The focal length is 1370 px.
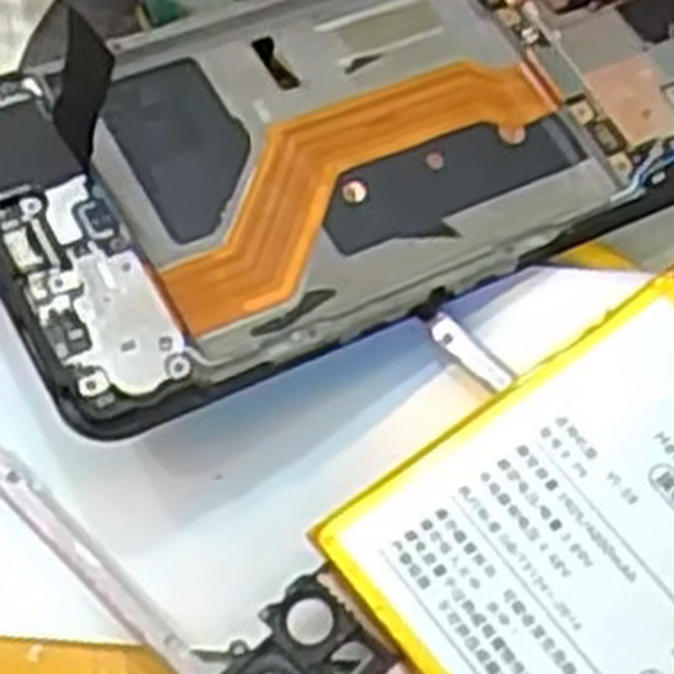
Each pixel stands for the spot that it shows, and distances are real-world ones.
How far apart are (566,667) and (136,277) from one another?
0.300 ft

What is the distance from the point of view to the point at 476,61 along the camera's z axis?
261 mm

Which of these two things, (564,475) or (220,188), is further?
(220,188)

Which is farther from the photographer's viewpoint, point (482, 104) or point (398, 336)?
point (482, 104)

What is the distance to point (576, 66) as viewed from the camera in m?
0.26

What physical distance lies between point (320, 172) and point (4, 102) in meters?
0.06

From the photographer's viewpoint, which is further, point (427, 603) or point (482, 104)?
point (482, 104)

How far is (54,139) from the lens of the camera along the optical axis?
0.23 meters

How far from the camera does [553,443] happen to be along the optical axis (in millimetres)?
217

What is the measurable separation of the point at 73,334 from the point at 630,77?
4.56 inches

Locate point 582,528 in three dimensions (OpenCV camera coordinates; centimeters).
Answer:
(3.8, 3.0, 21.1)

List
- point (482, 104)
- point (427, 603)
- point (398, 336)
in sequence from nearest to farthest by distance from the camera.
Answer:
point (427, 603) < point (398, 336) < point (482, 104)

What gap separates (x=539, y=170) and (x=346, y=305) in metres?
0.05

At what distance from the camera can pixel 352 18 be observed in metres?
0.26

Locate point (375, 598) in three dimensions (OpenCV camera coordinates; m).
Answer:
(0.006, 0.040, 0.210)

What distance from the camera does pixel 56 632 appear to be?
0.733ft

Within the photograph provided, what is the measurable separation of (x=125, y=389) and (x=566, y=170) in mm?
91

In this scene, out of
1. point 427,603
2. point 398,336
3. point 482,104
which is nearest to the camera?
point 427,603

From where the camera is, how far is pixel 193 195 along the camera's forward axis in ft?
0.79

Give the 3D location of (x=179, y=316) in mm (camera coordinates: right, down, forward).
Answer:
(-25, -3, 225)

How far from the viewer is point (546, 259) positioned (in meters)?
0.24

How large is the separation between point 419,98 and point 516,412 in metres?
0.07

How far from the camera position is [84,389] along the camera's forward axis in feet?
0.70
